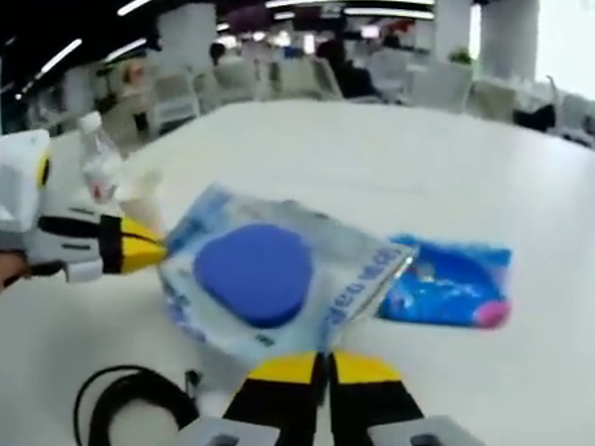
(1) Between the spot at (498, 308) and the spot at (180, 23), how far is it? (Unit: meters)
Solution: Around 5.945 m, point to point.
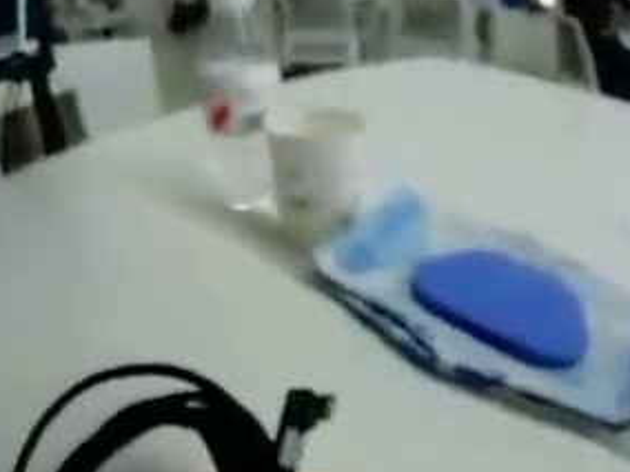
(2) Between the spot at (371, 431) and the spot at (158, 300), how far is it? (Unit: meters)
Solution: Around 0.152 m, point to point.
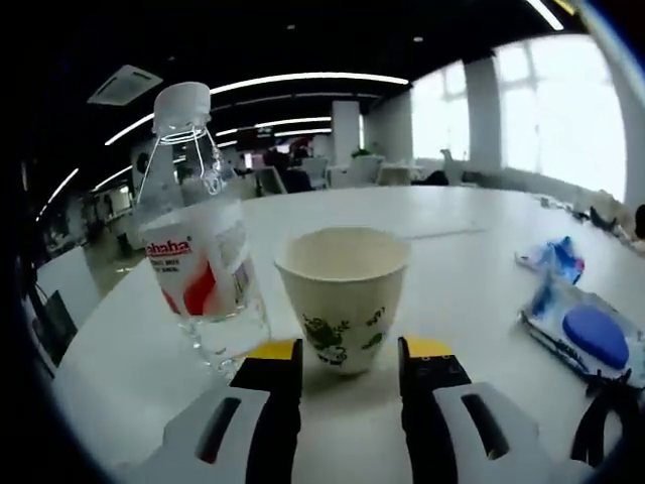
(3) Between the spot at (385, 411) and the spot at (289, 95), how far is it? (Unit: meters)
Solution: Around 5.450 m, point to point.
